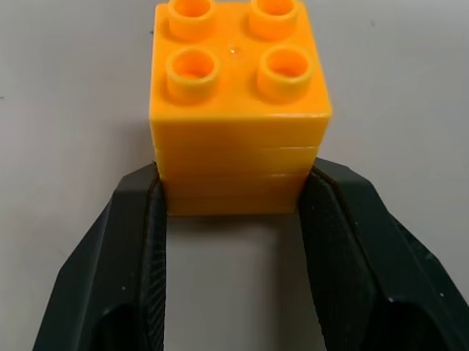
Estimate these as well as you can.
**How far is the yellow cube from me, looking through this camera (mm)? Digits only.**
76

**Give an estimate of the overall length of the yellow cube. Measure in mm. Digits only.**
47

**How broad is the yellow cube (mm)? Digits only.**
33

